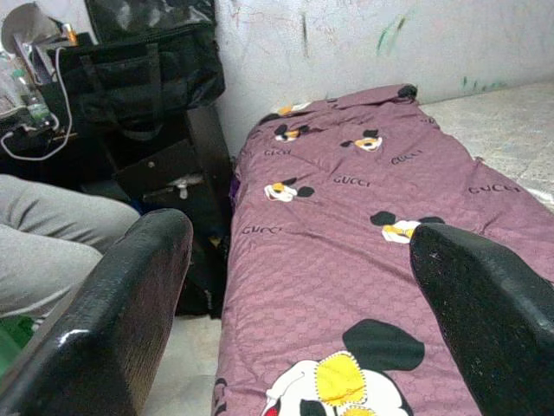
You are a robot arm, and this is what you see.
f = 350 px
* **closest between pixel (380, 105) and pixel (364, 228):** Pixel (364, 228)
* **nearest to cam (pixel (139, 294)|pixel (39, 51)):** Pixel (139, 294)
* **pixel (347, 241) distance from lens:** 68.5cm
* **depth of pixel (428, 218):** 69.1cm
* **camera range to pixel (134, 97):** 96.3cm
